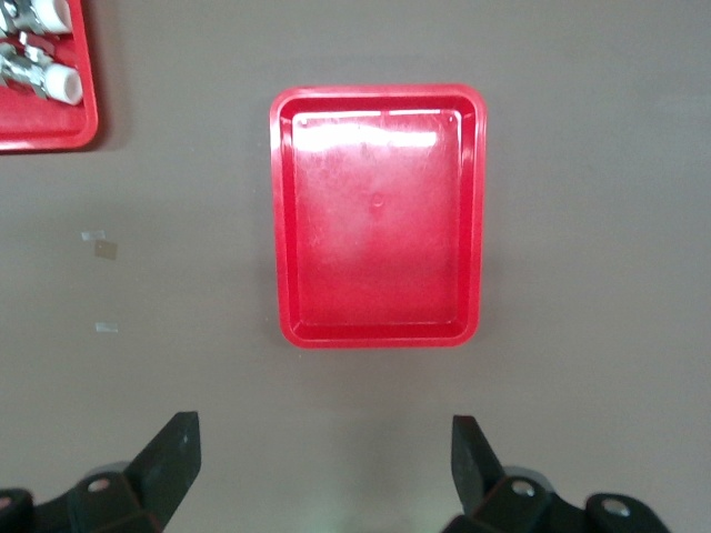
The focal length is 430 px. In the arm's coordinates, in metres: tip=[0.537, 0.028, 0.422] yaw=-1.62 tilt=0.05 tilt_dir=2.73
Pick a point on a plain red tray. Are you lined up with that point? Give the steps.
Plain red tray: at (378, 221)
Spot straight below the gripper: (352, 260)
Offset right in the picture: about 0.034 m
Offset up in the picture: about 0.053 m
Picture right, in the arm's axes = (cos(yaw), sin(yaw)) = (cos(-1.62), sin(-1.62)) = (-0.049, -0.999)
Picture up, in the arm's axes = (-sin(yaw), cos(yaw)) = (0.999, -0.049)
Move = offset right * picture right + offset up * picture up = 0.034 * (-0.049, -0.999) + 0.053 * (0.999, -0.049) = (0.051, -0.037) m
New position = tip + move = (0.537, 0.028) + (0.051, -0.037) = (0.588, -0.009) m
Distance to move = sqrt(0.051^2 + (-0.037)^2) = 0.063 m
Lined up (within 0.02 m)? 0.063 >= 0.02, so no
